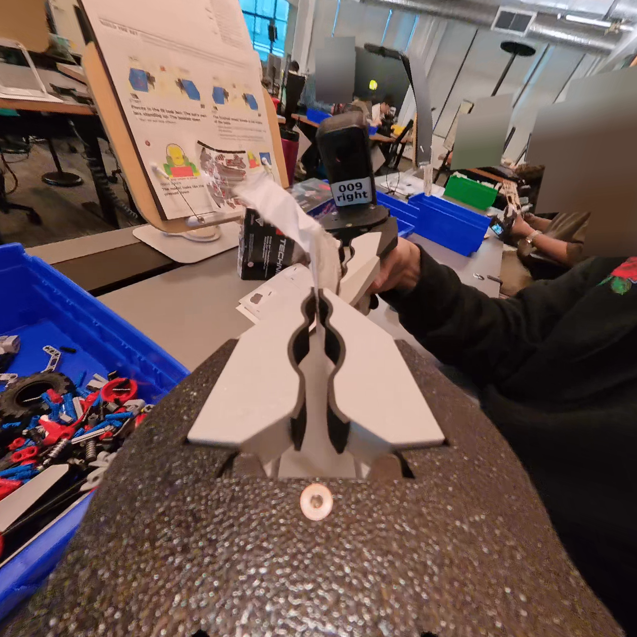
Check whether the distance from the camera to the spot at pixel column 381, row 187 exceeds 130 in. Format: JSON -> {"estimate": false}
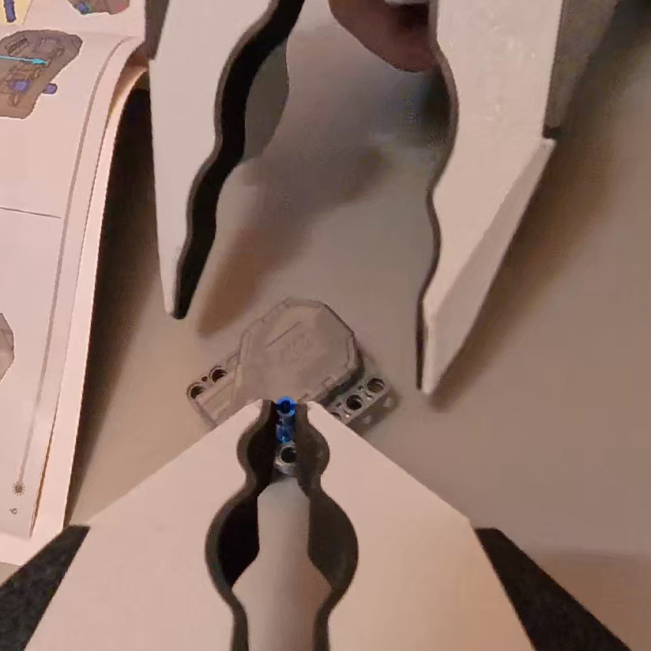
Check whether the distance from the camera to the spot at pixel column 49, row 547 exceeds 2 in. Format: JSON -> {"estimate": true}
